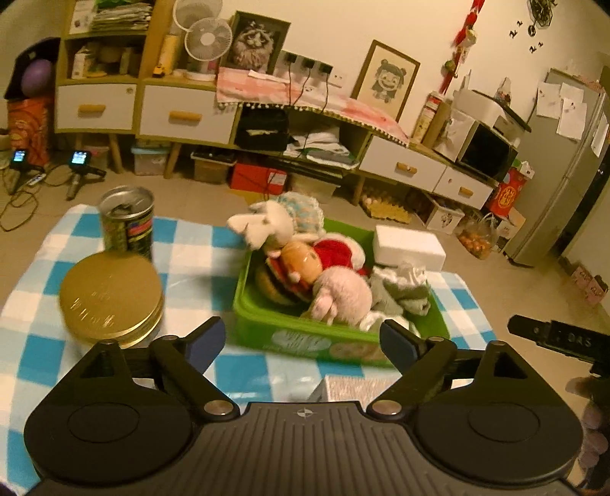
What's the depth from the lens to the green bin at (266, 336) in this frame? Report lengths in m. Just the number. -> 0.276
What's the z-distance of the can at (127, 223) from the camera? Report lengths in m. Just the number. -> 0.200
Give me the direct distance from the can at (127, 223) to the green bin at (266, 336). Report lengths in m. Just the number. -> 0.169
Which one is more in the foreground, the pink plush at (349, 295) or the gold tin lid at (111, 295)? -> gold tin lid
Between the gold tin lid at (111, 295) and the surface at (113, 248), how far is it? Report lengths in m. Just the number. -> 0.049
